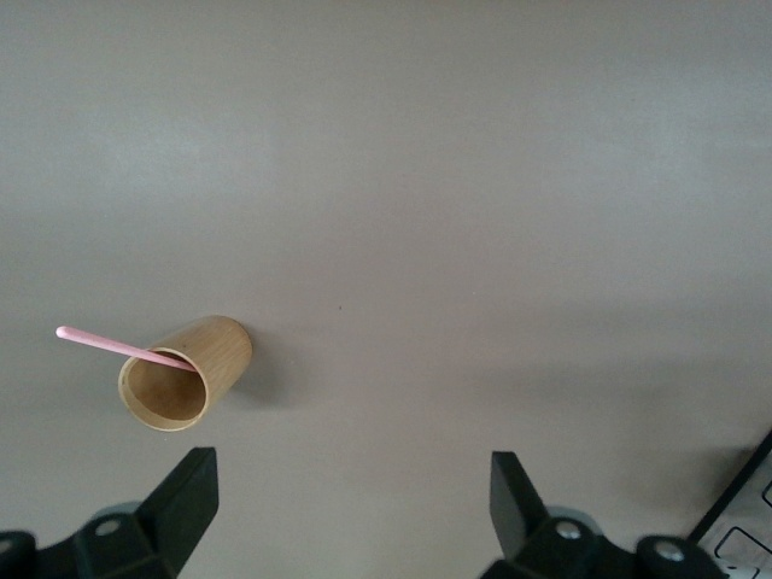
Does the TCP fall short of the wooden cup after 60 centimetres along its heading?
no
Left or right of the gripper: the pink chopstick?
left
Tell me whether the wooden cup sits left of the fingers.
yes
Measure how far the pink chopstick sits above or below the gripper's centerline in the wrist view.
1.3 centimetres up
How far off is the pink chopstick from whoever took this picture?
approx. 32.0 centimetres
